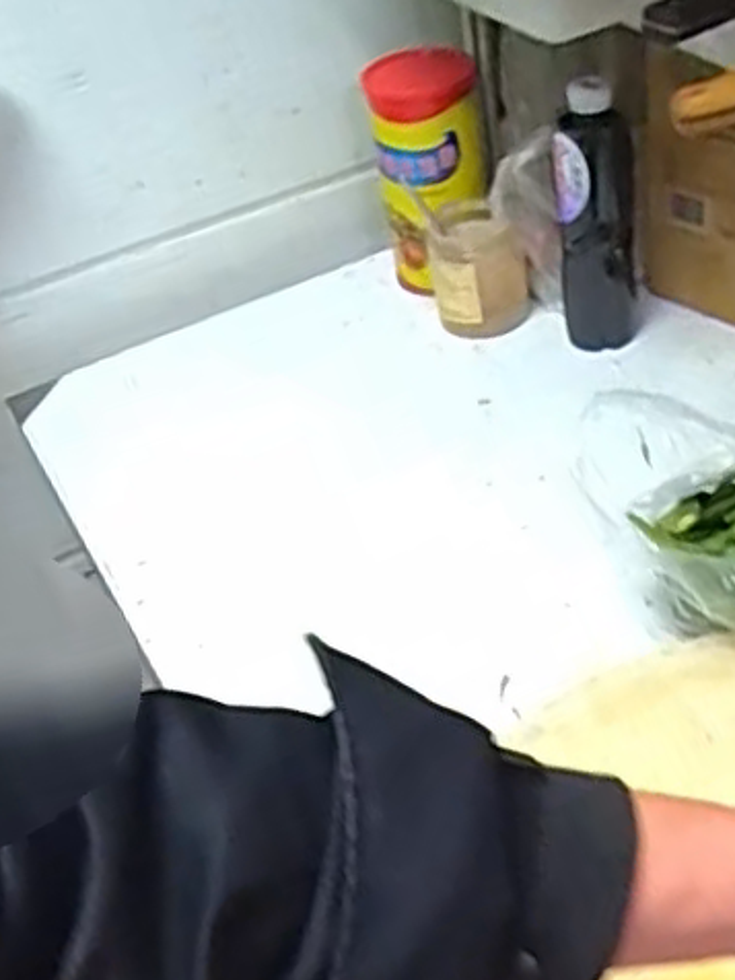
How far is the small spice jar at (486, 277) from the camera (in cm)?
107.2
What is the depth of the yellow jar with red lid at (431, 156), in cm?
110.2
